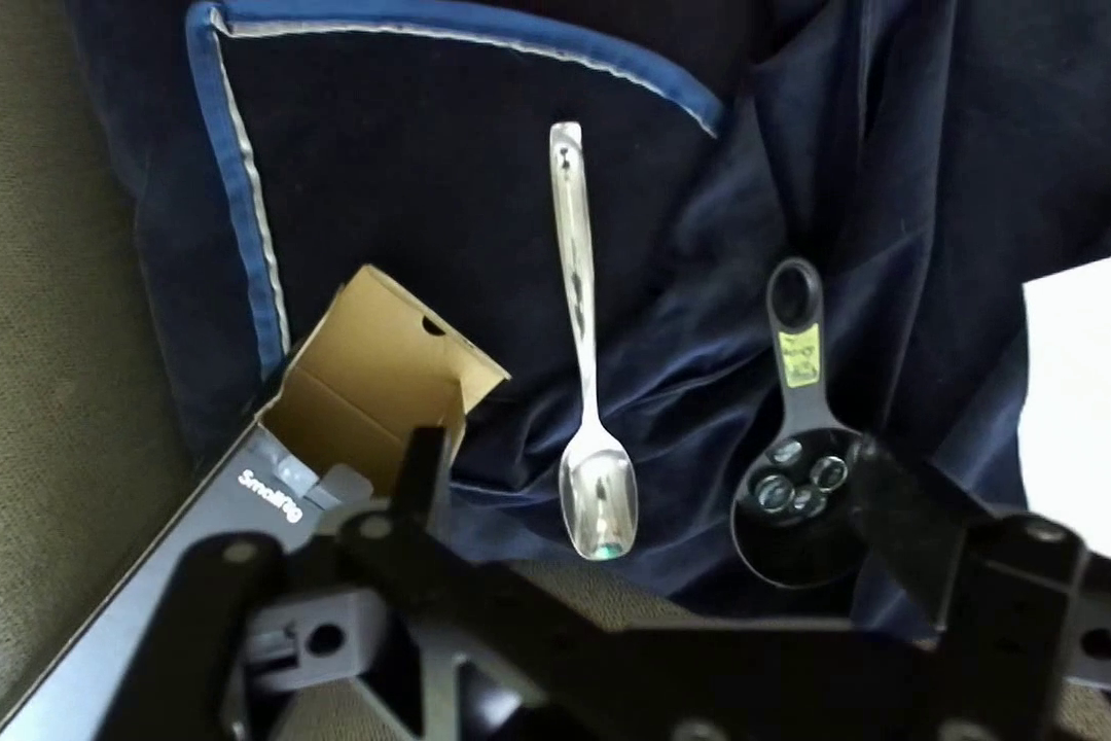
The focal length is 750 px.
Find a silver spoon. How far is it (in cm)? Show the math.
Location: (586, 340)
Edges: (557, 123), (606, 560)
Size in the image = √((606 − 557)² + (560 − 123)²) = 440 px
Physical size ≈ 20.5 cm
Distance from the camera = focal length × physical size ÷ size in the image = 750 × 20.5 ÷ 440 = 34.9 cm
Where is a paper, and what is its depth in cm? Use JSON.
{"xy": [1087, 401], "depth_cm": 31.1}
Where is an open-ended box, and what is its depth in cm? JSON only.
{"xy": [367, 382], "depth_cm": 37.0}
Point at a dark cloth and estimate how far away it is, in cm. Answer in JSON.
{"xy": [439, 196], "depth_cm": 35.4}
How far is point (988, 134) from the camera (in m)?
0.311
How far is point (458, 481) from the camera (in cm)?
38.0
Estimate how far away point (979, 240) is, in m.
0.320
